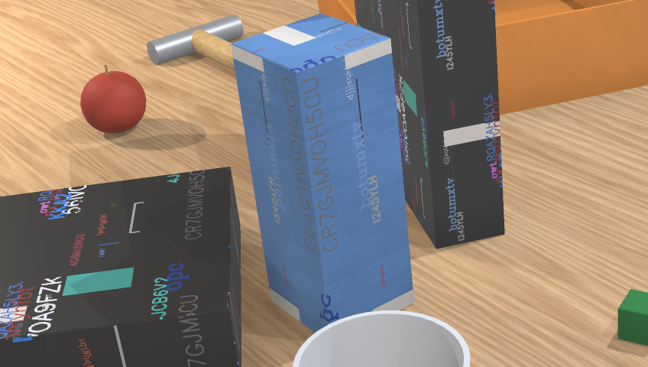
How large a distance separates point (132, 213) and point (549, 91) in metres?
0.421

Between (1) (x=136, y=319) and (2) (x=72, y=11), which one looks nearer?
(1) (x=136, y=319)

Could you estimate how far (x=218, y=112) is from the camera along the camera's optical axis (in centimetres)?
112.2

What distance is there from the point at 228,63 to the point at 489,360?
582 millimetres

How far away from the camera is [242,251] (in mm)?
875

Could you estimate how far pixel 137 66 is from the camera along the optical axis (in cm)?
126.3

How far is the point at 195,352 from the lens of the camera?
717mm

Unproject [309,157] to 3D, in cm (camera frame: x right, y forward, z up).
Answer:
(-0.9, 68.9, 1.6)

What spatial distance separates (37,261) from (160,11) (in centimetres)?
70.1

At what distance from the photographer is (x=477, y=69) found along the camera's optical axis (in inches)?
31.06

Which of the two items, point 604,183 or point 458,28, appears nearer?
point 458,28

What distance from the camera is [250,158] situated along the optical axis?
0.754 meters

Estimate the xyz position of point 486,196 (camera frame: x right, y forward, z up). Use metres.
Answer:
(0.120, 0.835, -0.010)

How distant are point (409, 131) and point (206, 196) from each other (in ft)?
0.524

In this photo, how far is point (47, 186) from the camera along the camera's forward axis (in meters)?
1.016

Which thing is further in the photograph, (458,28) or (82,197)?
(82,197)

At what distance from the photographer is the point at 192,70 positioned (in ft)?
4.046
